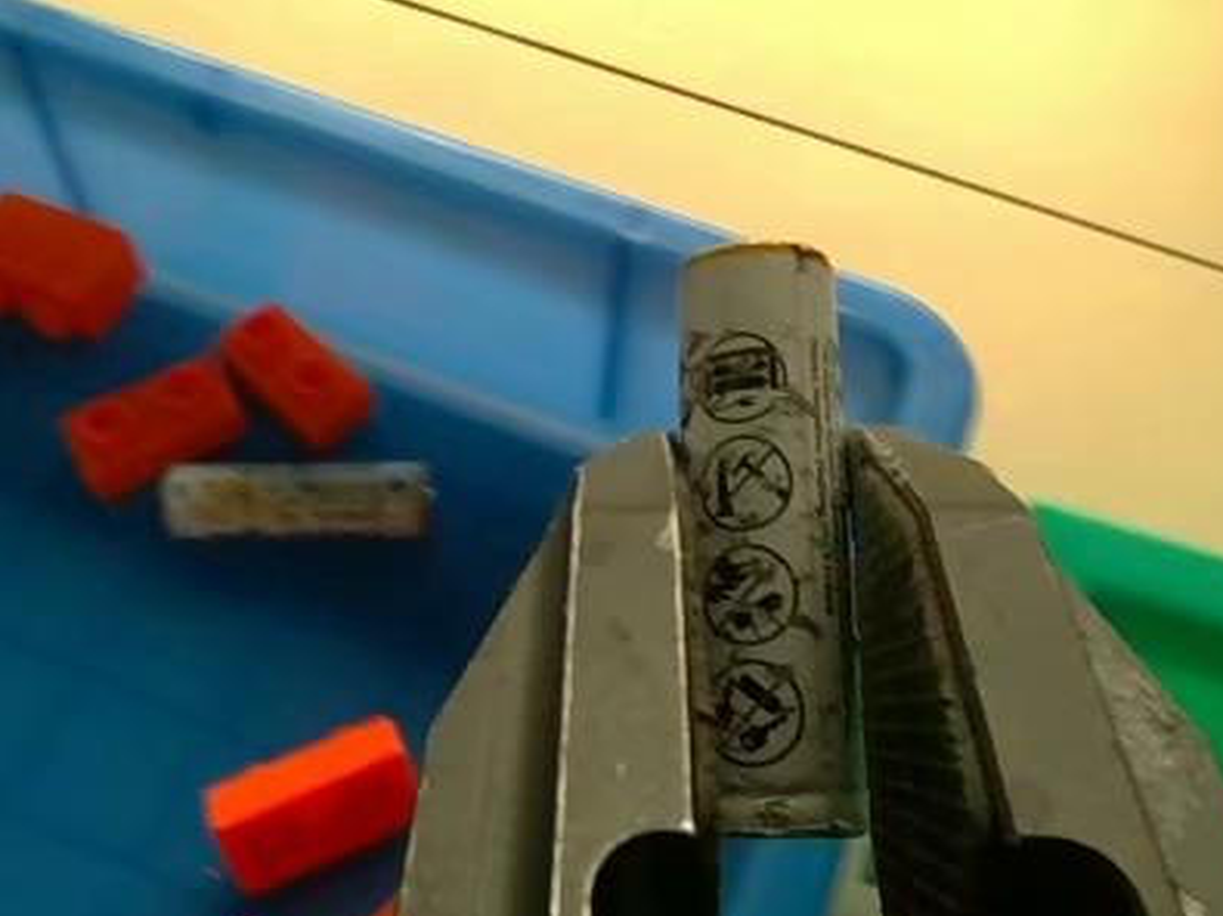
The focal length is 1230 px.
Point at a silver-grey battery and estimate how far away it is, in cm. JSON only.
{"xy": [757, 369], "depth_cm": 9.5}
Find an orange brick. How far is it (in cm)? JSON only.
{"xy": [329, 796], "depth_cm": 18.7}
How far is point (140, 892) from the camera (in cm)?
19.0
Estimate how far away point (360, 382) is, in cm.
23.6
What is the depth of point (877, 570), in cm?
8.2
